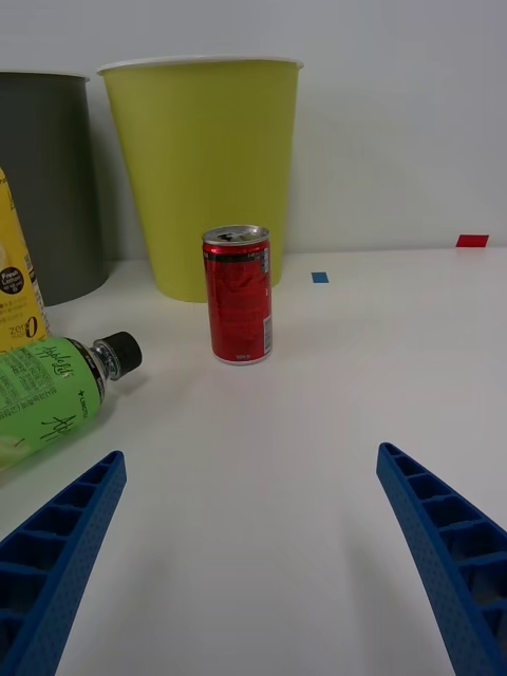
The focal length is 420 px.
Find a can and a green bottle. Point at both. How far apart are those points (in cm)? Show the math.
Can: pixel (238, 268), depth ≈ 30.1 cm
Green bottle: pixel (42, 393), depth ≈ 23.6 cm
Offset across the image ≈ 13.7 cm
Depth offset = 30.1 - 23.6 = 6.5 cm
Distance = √(offset across the image² + depth offset²) = √(13.7² + 6.5²) = 15.2 cm
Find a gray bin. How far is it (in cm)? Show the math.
Pixel: (44, 132)
Edge pixels: (38, 73), (62, 301)
Span in the image = √((62 - 38)² + (301 - 73)²) = 229 px
Physical span ≈ 22.4 cm
Depth = focal length · physical span / span in the image = 420 · 22.4 / 229 = 41.1 cm
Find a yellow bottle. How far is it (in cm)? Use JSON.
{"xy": [21, 308], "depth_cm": 32.3}
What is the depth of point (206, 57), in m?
0.34
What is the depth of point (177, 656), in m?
0.16
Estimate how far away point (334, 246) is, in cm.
61.0
